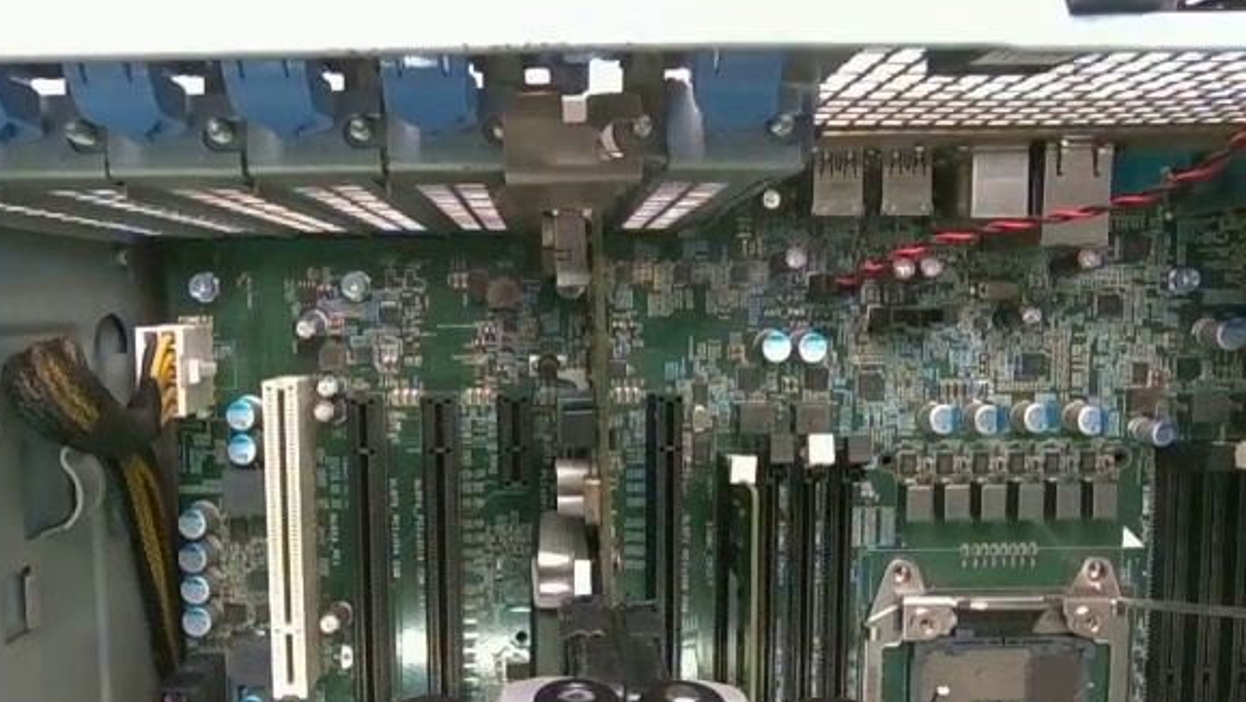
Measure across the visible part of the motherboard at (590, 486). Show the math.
Real span: about 27.4 cm
Edges: (180, 476), (1154, 502)
Span in pixels = sqrt((1154 - 180)^2 + (502 - 476)^2) = 974 px
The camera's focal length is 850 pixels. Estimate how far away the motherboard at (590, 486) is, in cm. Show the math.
Distance from the camera = focal length * real span / span in pixels = 850 * 27.4 / 974 = 23.9 cm
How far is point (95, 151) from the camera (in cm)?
12.3
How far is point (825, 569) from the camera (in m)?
0.235
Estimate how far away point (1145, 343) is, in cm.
23.4
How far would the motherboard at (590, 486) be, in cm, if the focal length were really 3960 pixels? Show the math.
Distance from the camera = focal length * real span / span in pixels = 3960 * 27.4 / 974 = 111.4 cm
